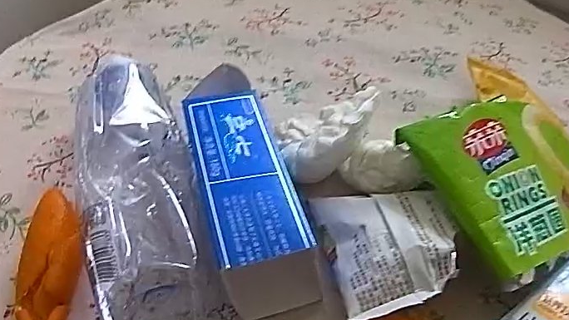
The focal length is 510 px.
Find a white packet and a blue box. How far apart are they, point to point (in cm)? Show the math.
White packet: pixel (389, 247), depth ≈ 23.7 cm
Blue box: pixel (260, 232), depth ≈ 20.7 cm
Offset across the image ≈ 5.8 cm
Depth offset = 23.7 − 20.7 = 3.0 cm
Total distance = √(offset across the image² + depth offset²) = √(5.8² + 3.0²) = 6.5 cm
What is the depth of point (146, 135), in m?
0.25
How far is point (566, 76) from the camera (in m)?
0.43
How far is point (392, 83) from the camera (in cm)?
37.9
